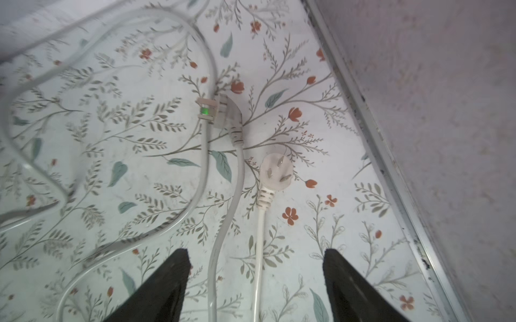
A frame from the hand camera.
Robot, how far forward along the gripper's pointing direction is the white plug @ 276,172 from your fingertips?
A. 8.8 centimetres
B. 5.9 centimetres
A
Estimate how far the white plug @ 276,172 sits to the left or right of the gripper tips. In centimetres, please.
1.8 centimetres right
